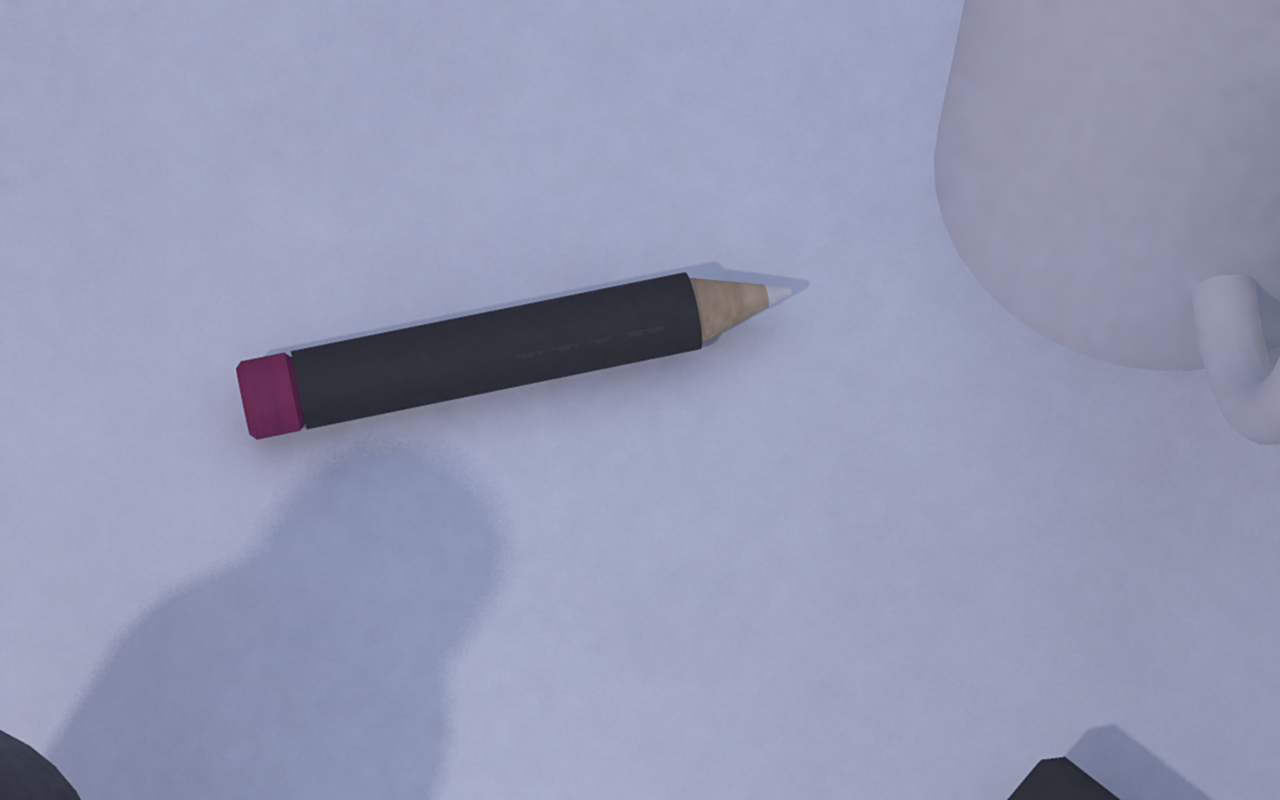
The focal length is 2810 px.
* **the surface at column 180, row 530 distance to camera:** 448mm
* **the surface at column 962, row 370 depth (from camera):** 463mm
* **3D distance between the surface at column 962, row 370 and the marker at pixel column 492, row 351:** 78mm
